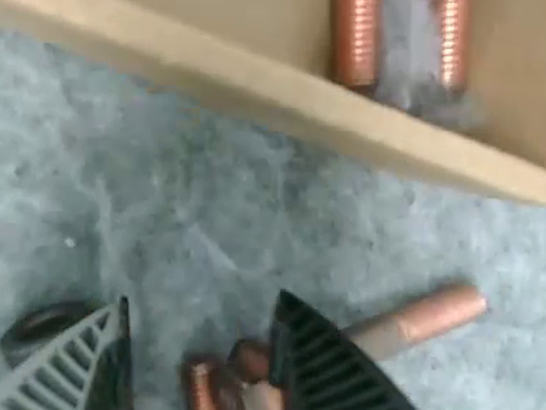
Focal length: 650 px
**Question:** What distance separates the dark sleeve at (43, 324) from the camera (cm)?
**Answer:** 11.7cm.

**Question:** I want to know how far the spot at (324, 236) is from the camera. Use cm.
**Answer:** 13.8cm.

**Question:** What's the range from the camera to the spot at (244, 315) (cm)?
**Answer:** 13.4cm.

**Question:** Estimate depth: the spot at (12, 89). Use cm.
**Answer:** 11.6cm.

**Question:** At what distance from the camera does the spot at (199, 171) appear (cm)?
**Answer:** 12.9cm.

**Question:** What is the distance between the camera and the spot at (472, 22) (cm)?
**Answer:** 14.5cm.

